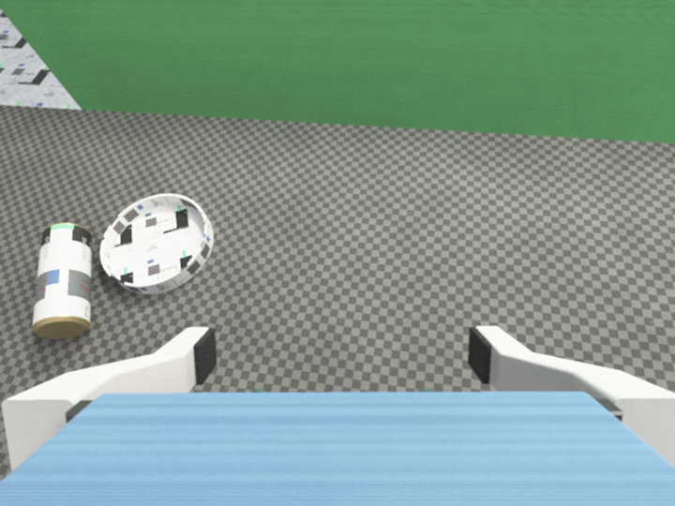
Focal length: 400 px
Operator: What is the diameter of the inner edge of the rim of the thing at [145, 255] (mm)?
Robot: ~130 mm
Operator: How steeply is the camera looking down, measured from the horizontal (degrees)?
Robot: ~60°
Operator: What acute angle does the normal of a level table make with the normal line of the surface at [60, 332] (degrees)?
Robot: ~90°
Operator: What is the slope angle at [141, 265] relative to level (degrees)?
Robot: ~0°
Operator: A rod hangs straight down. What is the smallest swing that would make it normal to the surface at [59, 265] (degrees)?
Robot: ~23°
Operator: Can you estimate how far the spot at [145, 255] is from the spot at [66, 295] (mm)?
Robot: ~99 mm
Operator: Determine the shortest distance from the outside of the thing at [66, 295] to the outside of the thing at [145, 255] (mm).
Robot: ~14 mm
